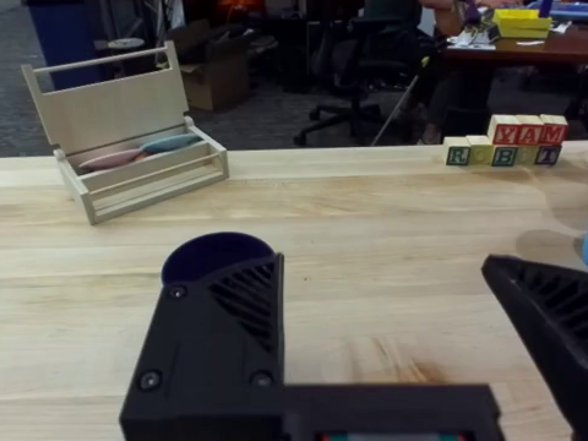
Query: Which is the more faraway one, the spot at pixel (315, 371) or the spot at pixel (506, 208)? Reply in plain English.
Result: Of the spot at pixel (315, 371) and the spot at pixel (506, 208), the camera is farther from the spot at pixel (506, 208).
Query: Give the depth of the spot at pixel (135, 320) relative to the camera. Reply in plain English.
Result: The z-distance from the camera to the spot at pixel (135, 320) is 38.0 cm.
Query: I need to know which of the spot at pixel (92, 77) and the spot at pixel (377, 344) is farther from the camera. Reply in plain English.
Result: Of the pair the spot at pixel (92, 77) and the spot at pixel (377, 344), the one farther out is the spot at pixel (92, 77).
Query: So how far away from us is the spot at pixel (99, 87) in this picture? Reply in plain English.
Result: The camera's distance to the spot at pixel (99, 87) comes out to 56.8 cm.
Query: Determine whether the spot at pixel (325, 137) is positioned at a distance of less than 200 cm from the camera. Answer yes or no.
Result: no
